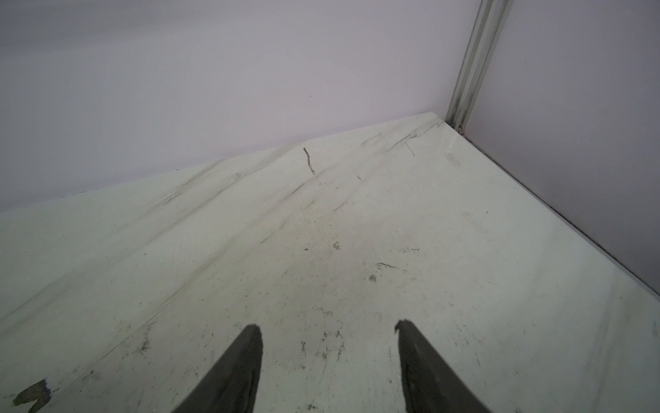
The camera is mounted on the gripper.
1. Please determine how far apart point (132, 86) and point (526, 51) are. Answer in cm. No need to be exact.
Roughly 56 centimeters.
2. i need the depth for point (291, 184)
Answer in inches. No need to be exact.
Roughly 14 inches.
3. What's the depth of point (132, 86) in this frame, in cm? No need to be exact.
Roughly 30 centimeters.
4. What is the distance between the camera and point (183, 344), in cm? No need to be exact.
Roughly 22 centimeters.
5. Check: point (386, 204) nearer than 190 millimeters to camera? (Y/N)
N.
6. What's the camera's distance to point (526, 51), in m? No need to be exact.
Roughly 0.35 meters.
